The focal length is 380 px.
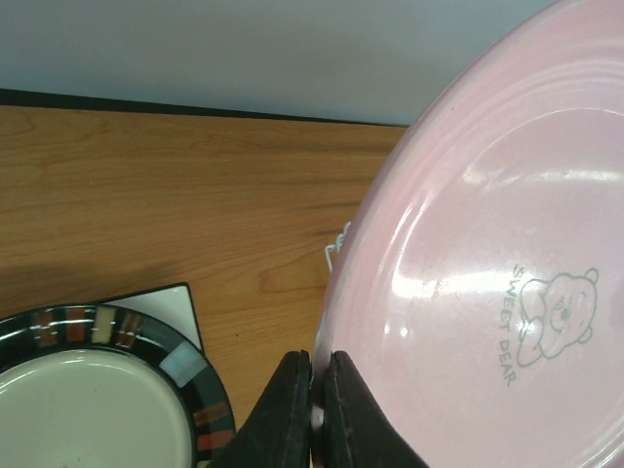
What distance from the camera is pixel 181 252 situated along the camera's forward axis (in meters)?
0.366

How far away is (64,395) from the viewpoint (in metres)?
0.264

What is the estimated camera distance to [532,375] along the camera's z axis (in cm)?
13.4

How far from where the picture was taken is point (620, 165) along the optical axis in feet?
0.400

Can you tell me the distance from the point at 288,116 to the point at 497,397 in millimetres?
439

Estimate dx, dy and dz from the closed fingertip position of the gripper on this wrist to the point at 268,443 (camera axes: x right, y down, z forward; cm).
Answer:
(-0.7, -0.5, -4.1)

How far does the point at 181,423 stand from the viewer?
28.9cm

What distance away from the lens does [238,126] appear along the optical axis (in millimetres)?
445

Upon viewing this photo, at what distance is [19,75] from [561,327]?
17.68 inches

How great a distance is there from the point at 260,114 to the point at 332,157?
107mm

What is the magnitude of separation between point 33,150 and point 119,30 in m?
0.130

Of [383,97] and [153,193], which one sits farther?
[383,97]

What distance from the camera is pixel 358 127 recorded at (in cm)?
53.8

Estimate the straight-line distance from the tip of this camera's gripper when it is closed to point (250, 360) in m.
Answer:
0.285

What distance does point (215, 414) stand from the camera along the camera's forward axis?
0.961 ft

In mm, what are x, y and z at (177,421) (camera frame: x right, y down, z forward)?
(-100, 142, 288)

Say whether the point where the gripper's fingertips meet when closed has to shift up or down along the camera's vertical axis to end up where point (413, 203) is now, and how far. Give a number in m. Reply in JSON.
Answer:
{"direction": "up", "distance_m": 0.043}

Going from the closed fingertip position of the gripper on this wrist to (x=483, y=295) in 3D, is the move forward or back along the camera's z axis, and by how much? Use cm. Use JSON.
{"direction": "forward", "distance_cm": 2.0}

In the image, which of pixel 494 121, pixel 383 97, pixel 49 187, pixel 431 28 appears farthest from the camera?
pixel 383 97

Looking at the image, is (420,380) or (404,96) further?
(404,96)

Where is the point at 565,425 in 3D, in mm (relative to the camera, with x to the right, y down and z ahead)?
(101, 75, 148)

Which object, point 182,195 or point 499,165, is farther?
point 182,195

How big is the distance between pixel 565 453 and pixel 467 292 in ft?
0.328

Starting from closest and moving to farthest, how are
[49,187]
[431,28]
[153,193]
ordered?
[49,187]
[153,193]
[431,28]

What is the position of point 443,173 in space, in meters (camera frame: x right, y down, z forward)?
(0.034, -0.016, 0.096)

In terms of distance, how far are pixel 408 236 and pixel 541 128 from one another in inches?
2.00

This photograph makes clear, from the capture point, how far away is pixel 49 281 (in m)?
0.308
